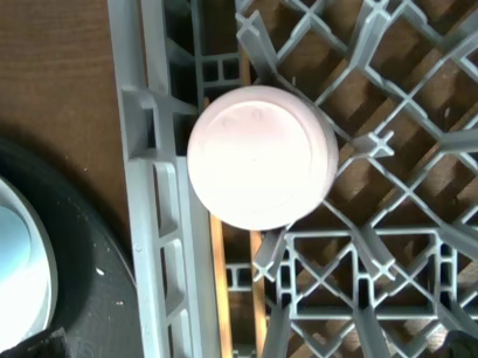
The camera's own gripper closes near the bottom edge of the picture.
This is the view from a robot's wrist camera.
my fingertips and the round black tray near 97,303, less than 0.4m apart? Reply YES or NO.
YES

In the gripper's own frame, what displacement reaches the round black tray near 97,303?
left 0.118m / down 0.116m / forward 0.163m

